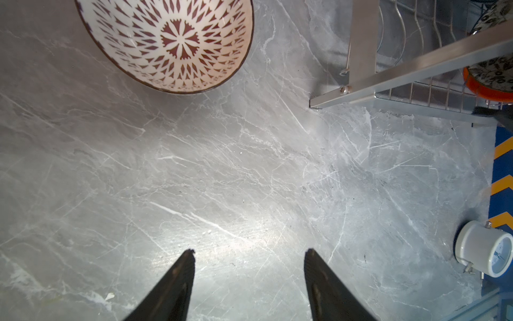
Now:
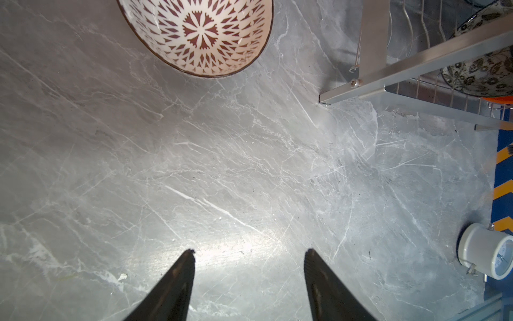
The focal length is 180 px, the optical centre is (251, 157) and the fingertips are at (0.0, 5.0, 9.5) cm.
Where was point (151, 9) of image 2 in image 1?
[124, 21]
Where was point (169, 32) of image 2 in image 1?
[146, 43]
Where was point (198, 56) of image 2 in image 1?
[179, 67]
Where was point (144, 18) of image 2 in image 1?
[116, 31]
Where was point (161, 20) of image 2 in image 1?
[136, 32]
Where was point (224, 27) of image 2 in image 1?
[205, 35]
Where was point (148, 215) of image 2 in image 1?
[134, 233]
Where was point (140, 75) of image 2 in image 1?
[118, 89]
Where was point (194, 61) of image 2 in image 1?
[175, 73]
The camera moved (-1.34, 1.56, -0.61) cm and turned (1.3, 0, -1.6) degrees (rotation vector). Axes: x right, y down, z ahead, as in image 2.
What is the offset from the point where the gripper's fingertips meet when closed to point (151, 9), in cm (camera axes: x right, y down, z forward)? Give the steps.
Same point in image 1: (124, 21)
Lens distortion: small
Without the rotation = (124, 21) rotated by (-1.3, 0, 1.6) degrees = (130, 24)
Disparity in x = 130 − 151 = -21 px
Pixels from centre = 130 − 251 = -121 px
Depth = (focal length × move right − pixels from centre × move ahead) ÷ disparity = (180 × (-1.34) − (-121) × (-0.61)) ÷ (-21) = (-241.2 − 73.81) ÷ (-21) = -315.01 ÷ (-21) = 15.0 cm
Right of the camera ≈ -8.3 cm
Down from the camera ≈ -11.6 cm
Offset = (right, down, depth) − fingertips = (-8.3, -11.6, 15.0) − (0.0, 5.0, 9.5) = (-8.3, -16.6, 5.5) cm
Between the fingers? no
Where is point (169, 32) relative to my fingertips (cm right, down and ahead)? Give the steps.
Same point in image 1: (146, 43)
Lens distortion: small
Without the rotation = (146, 43) rotated by (-1.3, 0, 1.6) degrees = (151, 46)
Disparity in x = 151 − 169 = -18 px
Pixels from centre = 151 − 251 = -100 px
Depth = (focal length × move right − pixels from centre × move ahead) ÷ disparity = (180 × (-1.34) − (-100) × (-0.61)) ÷ (-18) = (-241.2 − 61) ÷ (-18) = -302.2 ÷ (-18) = 16.8 cm
Right of the camera ≈ -7.6 cm
Down from the camera ≈ -11.0 cm
Offset = (right, down, depth) − fingertips = (-7.6, -11.0, 16.8) − (0.0, 5.0, 9.5) = (-7.6, -16.0, 7.3) cm
Between the fingers? no
